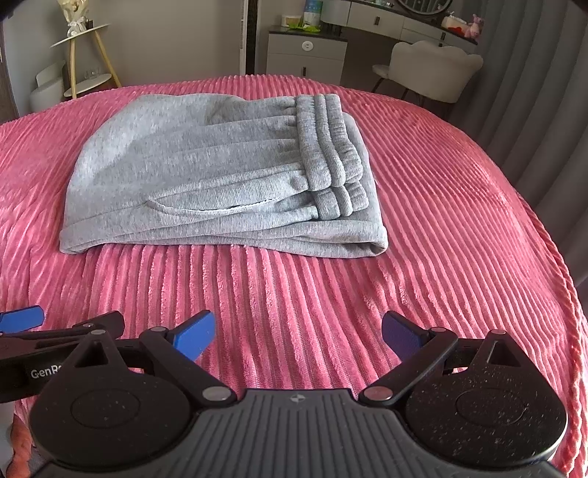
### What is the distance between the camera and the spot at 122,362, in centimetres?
6.3 cm.

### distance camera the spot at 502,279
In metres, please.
0.261 m.

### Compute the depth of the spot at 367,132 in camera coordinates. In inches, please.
16.7 in.

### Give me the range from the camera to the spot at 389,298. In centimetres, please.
24.0 cm.

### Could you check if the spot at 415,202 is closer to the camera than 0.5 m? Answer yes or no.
Yes.

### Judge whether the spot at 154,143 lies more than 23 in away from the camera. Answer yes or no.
No.

